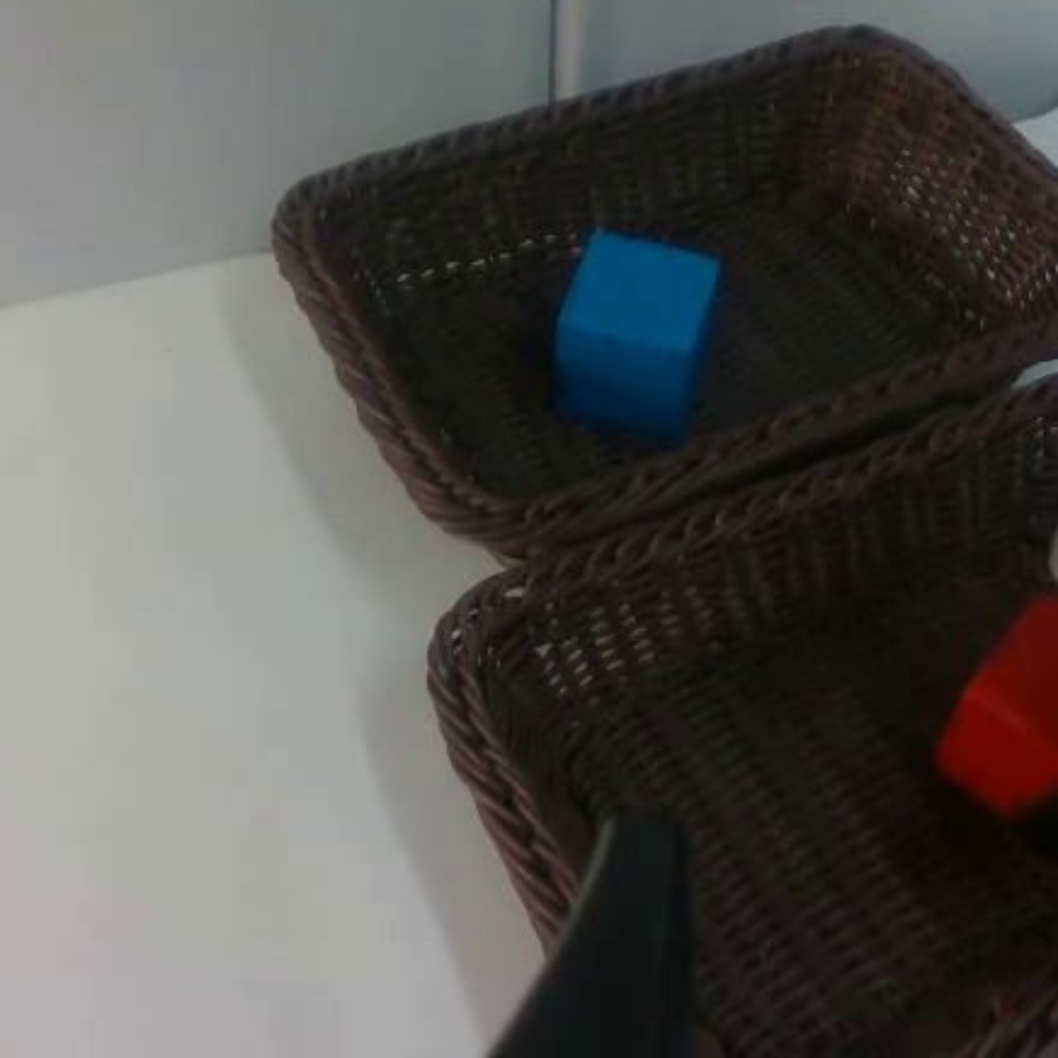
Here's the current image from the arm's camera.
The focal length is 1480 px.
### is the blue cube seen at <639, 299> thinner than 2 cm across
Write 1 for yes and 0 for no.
0

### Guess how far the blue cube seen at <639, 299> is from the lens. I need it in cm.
Close to 53.5 cm.

